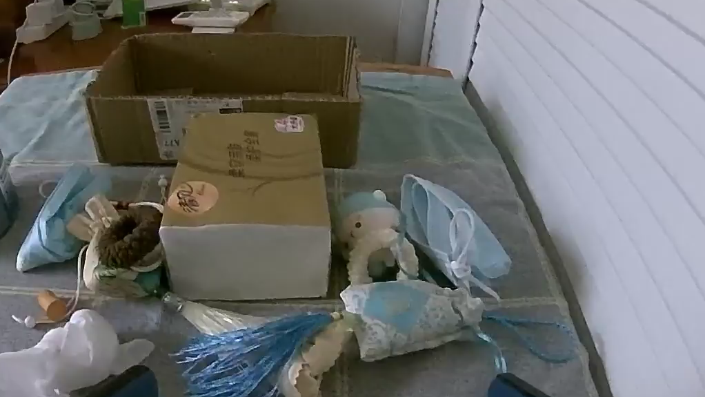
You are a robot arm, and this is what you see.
**Which direction, as seen by the camera, would carry the light blue pouch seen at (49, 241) toward the cream plush toy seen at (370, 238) rather than away from it: left or right?**
right

**Viewing this photo the right way up, on which side of the cream plush toy does the light blue pouch appear: right or left?**
left

